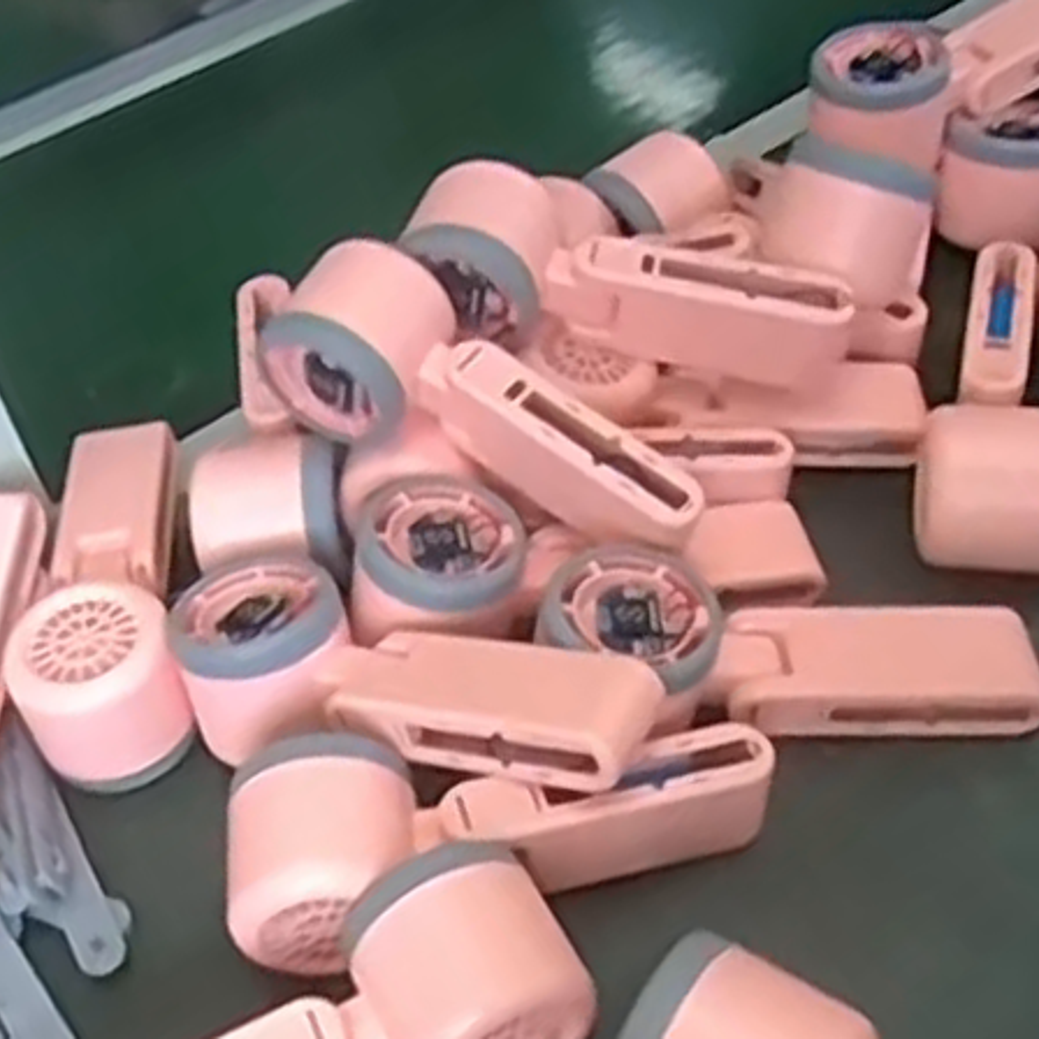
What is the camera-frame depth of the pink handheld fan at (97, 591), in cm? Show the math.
Edge pixels: (88, 432), (112, 793)
True span across the line of sight ≈ 13.7 cm
Span in pixels = √((112 - 88)² + (793 - 432)²) = 362 px
Focal length ≈ 1450 px
Distance from the camera = focal length × true span / span in pixels = 1450 × 13.7 / 362 = 54.9 cm
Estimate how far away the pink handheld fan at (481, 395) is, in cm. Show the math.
Edge pixels: (320, 258), (680, 545)
True span across the line of sight ≈ 17.0 cm
Span in pixels = √((680 - 320)² + (545 - 258)²) = 460 px
Distance from the camera = focal length × true span / span in pixels = 1450 × 17.0 / 460 = 53.6 cm
